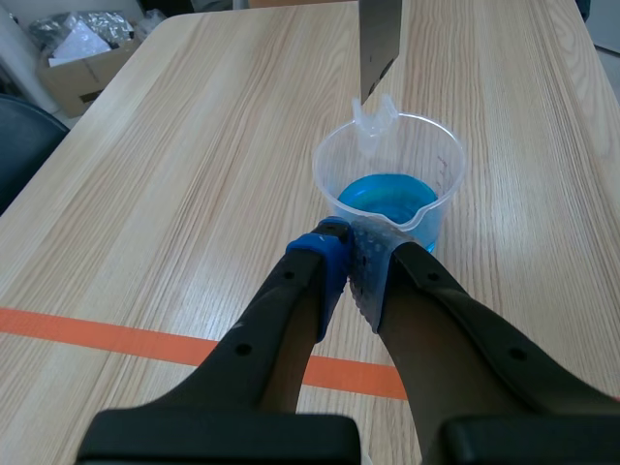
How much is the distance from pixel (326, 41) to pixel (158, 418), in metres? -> Approx. 0.550 m.
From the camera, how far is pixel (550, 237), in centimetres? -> Approx. 28.6 cm.
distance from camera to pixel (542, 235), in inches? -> Approx. 11.3 in.
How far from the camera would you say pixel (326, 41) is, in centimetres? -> Approx. 51.0 cm.
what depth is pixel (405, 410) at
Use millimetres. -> Approx. 230 mm.
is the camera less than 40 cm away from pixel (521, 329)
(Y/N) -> Y.
